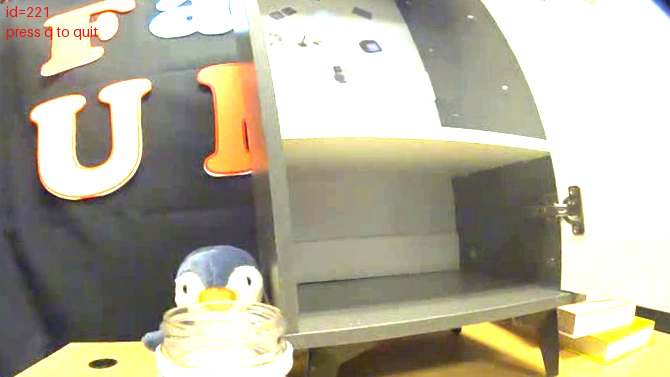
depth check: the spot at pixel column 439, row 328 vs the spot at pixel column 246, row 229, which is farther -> the spot at pixel column 246, row 229
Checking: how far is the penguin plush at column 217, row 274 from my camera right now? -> 353 millimeters
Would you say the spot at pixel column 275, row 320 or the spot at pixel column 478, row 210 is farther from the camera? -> the spot at pixel column 478, row 210
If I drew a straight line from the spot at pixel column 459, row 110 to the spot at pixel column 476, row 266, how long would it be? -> 311 millimeters
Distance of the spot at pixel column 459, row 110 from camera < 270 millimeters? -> nope
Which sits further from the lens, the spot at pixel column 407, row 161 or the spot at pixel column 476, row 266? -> the spot at pixel column 476, row 266
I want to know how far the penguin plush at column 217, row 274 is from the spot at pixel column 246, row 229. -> 401 millimeters
